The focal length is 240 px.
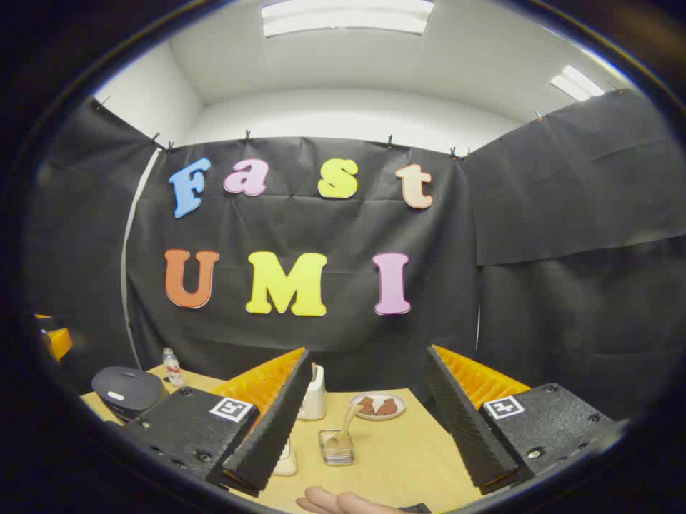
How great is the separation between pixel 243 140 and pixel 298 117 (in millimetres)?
519

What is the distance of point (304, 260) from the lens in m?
1.019

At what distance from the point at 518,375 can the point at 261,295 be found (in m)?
1.207

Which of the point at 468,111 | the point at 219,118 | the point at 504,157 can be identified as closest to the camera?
the point at 504,157

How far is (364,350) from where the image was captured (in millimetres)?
954

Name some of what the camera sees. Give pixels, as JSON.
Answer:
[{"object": "chopstick holder", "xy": [338, 447]}]

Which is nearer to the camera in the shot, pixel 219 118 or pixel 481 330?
pixel 481 330

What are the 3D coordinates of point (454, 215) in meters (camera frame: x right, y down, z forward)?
(0.572, -0.251, 1.088)

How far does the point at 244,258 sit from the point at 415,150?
1139mm

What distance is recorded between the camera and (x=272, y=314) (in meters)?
0.955

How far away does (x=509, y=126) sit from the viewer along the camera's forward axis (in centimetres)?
167.3

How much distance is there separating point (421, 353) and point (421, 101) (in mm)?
2160

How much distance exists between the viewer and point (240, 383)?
3.69 inches

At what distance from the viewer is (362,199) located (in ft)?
3.607

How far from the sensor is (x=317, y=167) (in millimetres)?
1086

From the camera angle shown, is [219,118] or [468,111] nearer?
[219,118]

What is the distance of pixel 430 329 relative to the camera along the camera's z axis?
98.8 cm

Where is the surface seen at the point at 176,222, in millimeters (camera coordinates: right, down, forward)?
(-865, -206, 947)
